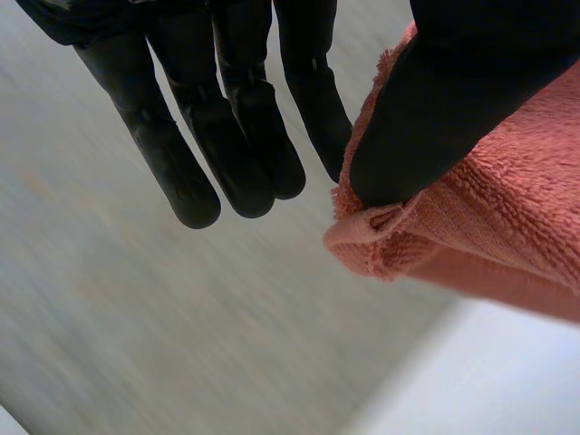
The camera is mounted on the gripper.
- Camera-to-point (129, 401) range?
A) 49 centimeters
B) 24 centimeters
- A
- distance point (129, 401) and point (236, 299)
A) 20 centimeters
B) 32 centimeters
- A
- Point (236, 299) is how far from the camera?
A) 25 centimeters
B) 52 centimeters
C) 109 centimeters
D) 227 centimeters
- B
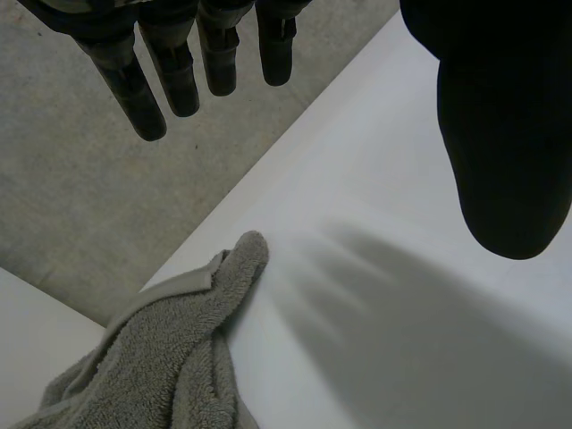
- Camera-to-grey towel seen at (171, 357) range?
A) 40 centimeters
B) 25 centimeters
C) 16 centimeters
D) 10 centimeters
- B
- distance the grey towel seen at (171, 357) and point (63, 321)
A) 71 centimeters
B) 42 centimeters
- B
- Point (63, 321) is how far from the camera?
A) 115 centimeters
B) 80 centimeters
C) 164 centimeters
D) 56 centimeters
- D
